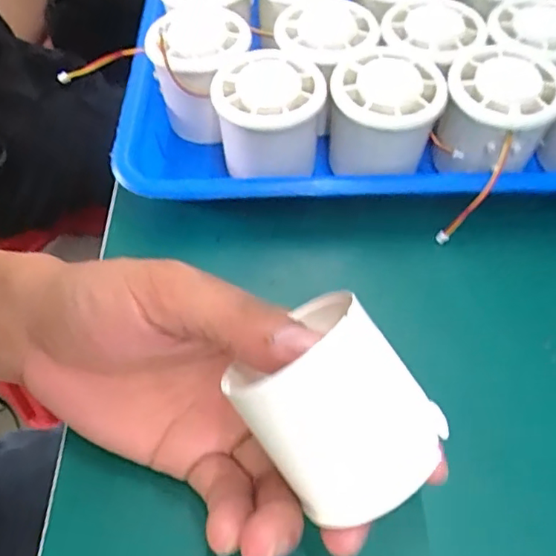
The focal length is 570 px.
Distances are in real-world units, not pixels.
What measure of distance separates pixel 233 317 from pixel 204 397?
55 millimetres

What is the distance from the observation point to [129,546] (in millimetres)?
229

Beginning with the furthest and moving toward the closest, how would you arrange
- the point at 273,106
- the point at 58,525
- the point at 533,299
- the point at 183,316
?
1. the point at 533,299
2. the point at 273,106
3. the point at 58,525
4. the point at 183,316

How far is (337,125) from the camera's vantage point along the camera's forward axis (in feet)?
0.91

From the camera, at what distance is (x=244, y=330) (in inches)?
6.89

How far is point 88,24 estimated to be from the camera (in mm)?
789

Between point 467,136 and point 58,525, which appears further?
point 467,136

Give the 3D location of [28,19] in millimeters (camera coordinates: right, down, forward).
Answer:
(-362, -375, 831)

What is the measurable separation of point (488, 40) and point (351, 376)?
0.766ft

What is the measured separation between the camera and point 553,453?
1.080 feet

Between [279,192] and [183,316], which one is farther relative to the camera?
[279,192]

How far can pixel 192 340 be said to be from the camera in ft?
0.66

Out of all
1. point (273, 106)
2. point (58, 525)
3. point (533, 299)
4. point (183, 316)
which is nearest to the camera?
point (183, 316)

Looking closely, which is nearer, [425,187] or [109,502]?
[109,502]

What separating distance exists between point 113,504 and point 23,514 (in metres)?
0.20

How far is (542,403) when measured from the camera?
1.067 feet

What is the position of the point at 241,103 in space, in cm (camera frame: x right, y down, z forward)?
(-1.7, -8.4, 27.6)

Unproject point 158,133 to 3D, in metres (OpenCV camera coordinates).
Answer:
(-0.068, -0.082, 0.325)

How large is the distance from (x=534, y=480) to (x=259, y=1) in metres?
0.33

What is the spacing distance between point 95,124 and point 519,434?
0.51 m

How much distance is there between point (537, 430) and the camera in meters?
0.33

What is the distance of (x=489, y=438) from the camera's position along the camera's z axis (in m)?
0.34

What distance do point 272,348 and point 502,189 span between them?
17.8 centimetres
